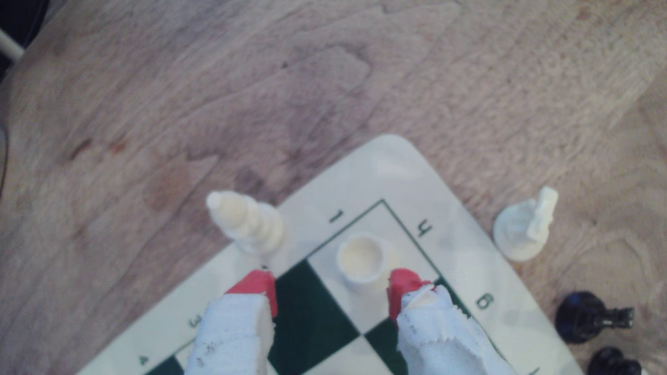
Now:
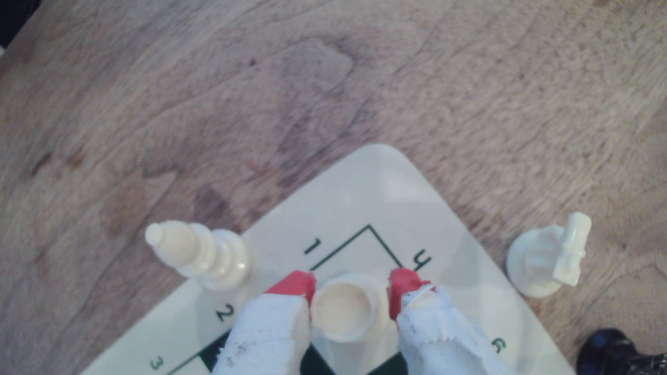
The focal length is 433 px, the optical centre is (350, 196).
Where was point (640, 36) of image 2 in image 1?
[617, 45]
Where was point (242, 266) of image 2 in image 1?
[278, 232]
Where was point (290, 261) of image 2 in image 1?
[317, 229]
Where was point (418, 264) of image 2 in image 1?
[421, 231]
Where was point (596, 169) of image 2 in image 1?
[570, 158]
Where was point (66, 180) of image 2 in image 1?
[108, 163]
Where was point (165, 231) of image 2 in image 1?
[223, 198]
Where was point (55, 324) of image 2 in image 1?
[92, 293]
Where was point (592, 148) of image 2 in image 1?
[567, 141]
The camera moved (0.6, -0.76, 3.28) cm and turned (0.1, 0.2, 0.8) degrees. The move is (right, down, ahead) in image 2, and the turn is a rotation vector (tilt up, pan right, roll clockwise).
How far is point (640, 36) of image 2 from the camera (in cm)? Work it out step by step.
In image 1: (617, 45)
Lens distortion: too large to triangulate
Depth by eye ≈ 13.9 cm
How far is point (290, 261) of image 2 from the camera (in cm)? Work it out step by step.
In image 1: (317, 229)
Lens distortion: small
Without the rotation = (317, 229) rotated by (-0.1, -0.2, -0.8) degrees = (316, 230)
Parallax in y = 230 − 261 = -31 px
Pixels from centre = 230 − 196 = 34 px
Depth = (focal length × move down − pixels from centre × move ahead) ÷ parallax = (433 × (-0.76) − 34 × 3.28) ÷ (-31) = (-329.08 − 111.52) ÷ (-31) = -440.6 ÷ (-31) = 14.2 cm
